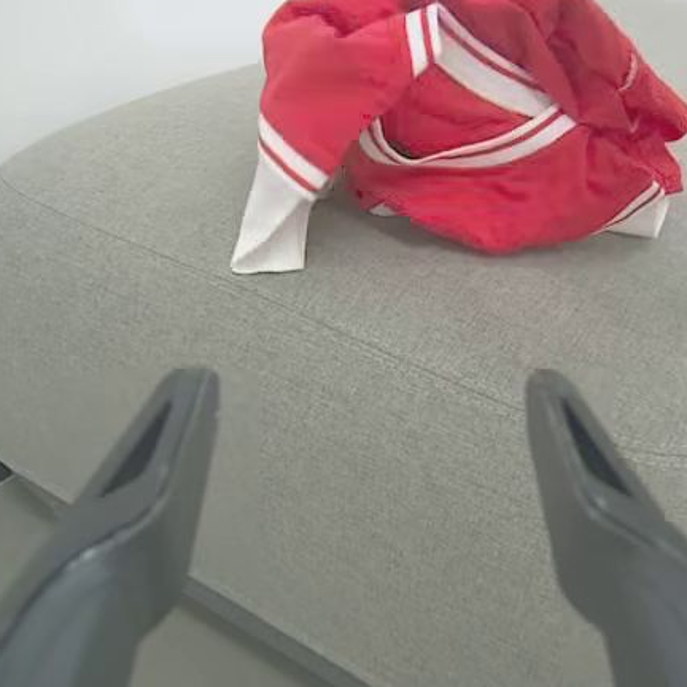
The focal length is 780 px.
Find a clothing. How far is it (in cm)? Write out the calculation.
Pixel: (473, 78)
Edge pixels: (261, 89), (641, 55)
Size in the image = sqrt((641 - 261)^2 + (89 - 55)^2) = 382 px
Real size: about 19.9 cm
Depth = focal length * real size / size in the image = 780 * 19.9 / 382 = 40.6 cm
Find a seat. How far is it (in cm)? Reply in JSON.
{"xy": [423, 379], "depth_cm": 39.6}
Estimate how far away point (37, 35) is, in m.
0.580
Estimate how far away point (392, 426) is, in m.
0.399
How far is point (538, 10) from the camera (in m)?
0.392
